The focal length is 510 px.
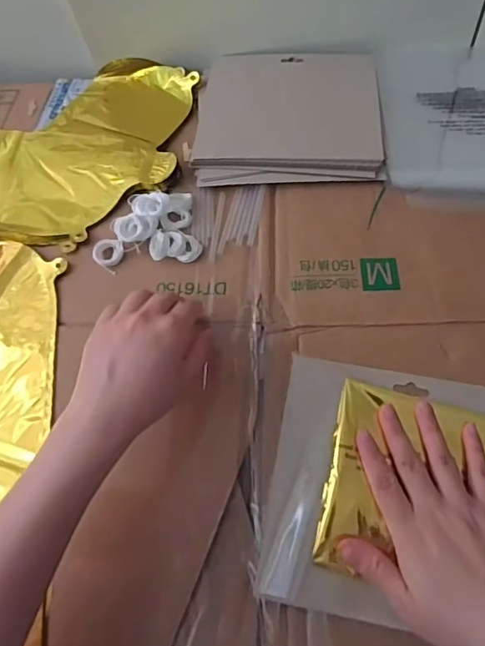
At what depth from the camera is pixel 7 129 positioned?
1.902ft

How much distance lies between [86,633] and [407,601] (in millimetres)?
211

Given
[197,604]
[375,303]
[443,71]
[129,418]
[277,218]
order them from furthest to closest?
1. [443,71]
2. [277,218]
3. [375,303]
4. [197,604]
5. [129,418]

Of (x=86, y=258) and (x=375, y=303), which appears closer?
(x=375, y=303)

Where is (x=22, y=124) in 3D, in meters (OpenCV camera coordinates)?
(-0.257, -0.234, 0.585)

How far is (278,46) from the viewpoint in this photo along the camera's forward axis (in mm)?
643

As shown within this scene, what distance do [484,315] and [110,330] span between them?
30.2cm

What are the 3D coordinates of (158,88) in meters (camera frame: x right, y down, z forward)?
(-0.103, -0.284, 0.583)

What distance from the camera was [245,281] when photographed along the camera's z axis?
1.533 ft

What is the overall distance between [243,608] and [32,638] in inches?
5.41

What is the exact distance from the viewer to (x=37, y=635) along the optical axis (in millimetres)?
392

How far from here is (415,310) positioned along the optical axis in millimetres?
439

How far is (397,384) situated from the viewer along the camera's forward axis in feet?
1.373

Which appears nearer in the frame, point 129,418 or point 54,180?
point 129,418

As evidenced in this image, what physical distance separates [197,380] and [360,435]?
5.38 inches

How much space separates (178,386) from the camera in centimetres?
37.6

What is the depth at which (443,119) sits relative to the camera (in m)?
0.518

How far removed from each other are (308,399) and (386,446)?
6.7cm

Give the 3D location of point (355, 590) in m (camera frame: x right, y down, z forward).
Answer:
(0.077, 0.172, 0.375)

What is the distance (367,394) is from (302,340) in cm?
6.9

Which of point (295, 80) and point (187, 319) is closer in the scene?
point (187, 319)

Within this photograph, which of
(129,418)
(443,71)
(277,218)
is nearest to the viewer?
(129,418)

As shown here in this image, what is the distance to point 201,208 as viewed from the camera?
19.80 inches
